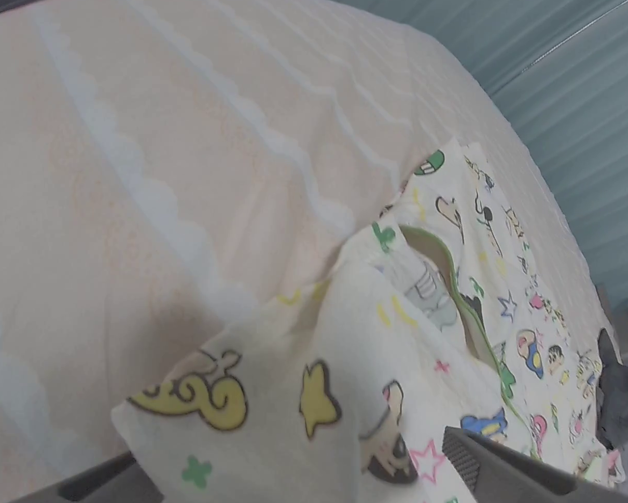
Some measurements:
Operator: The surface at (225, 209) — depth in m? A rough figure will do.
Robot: 0.12 meters from the camera.
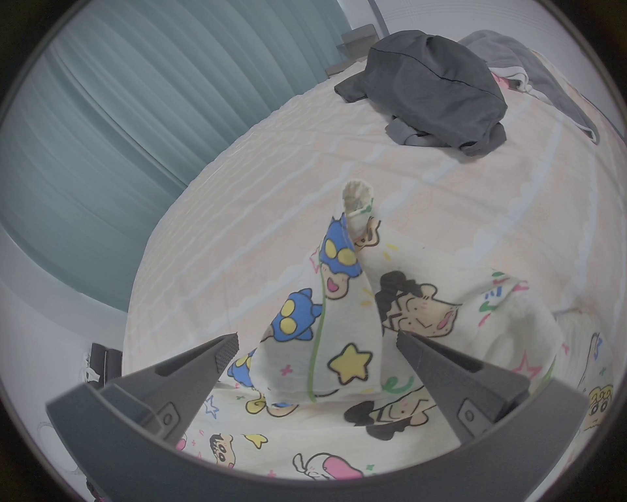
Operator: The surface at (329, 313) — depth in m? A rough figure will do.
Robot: 0.10 meters from the camera.
